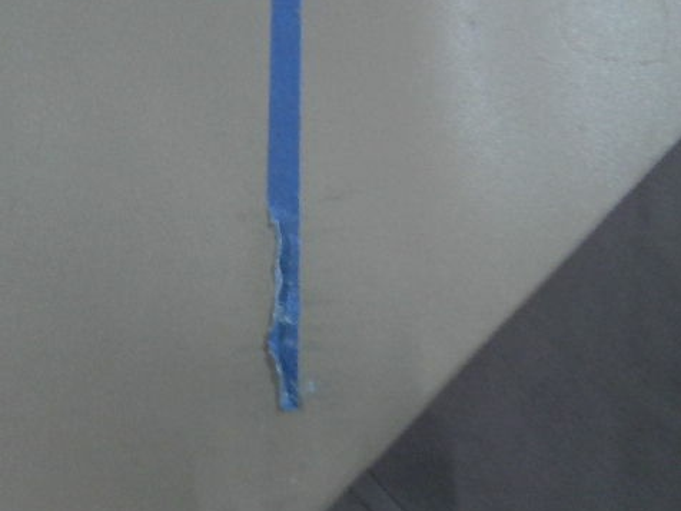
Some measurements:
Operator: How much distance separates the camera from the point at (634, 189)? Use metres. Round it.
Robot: ~0.21 metres
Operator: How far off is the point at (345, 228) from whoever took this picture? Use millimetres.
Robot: ~205 millimetres
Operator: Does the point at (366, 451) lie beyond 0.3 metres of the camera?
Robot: no
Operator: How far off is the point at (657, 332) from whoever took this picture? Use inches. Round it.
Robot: ~8 inches
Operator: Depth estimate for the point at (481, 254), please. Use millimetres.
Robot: ~205 millimetres
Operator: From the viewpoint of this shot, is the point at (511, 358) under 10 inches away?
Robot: yes
